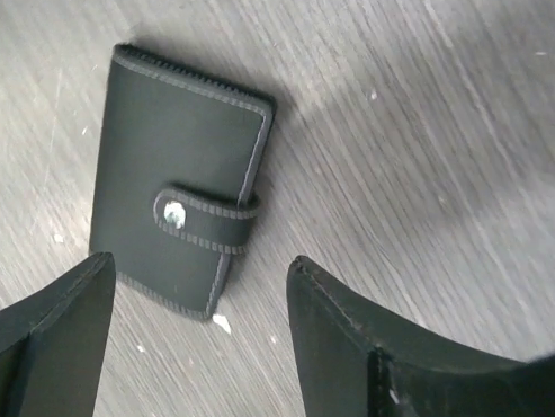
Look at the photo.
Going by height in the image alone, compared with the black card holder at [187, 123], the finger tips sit lower.
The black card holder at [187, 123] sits 19.1 cm from the camera.
